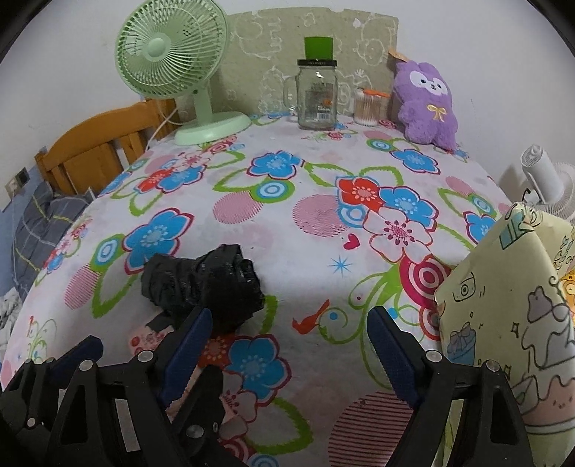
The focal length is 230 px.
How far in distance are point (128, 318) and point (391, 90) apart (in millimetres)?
628

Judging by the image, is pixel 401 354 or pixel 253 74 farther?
pixel 253 74

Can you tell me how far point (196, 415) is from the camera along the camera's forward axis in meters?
0.061

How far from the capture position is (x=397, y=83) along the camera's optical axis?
14.42 inches

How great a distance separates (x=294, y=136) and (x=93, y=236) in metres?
0.358

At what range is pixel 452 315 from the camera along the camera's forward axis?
106 mm

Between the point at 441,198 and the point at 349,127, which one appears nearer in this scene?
the point at 441,198

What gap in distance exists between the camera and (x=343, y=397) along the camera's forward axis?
0.340 ft

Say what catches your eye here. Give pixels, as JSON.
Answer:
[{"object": "yellow bag", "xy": [514, 328]}, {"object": "fan", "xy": [172, 53]}]

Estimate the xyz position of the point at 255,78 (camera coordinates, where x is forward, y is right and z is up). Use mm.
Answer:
(461, -76, 377)

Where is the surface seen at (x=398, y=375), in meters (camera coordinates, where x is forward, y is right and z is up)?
(0.069, 0.043, -0.055)

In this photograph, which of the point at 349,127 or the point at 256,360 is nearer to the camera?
the point at 256,360

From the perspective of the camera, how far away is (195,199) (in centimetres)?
25.5

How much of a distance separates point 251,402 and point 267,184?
0.732 ft

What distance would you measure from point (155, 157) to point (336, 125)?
36.7 centimetres

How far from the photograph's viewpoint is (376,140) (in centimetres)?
36.9

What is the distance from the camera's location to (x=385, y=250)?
0.600ft

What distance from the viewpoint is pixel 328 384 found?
0.364ft
